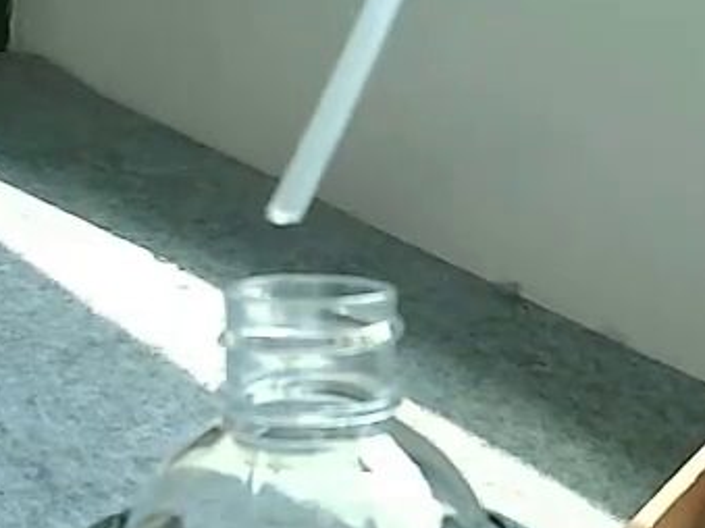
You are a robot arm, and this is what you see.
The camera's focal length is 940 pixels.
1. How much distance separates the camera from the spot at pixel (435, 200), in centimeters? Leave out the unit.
55.0
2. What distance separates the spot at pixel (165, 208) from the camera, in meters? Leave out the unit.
0.545
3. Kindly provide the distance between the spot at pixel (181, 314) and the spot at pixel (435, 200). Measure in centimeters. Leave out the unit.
18.1
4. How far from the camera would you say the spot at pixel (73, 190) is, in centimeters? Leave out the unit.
54.3
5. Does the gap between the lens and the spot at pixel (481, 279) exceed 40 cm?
yes
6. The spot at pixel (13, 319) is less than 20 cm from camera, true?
no
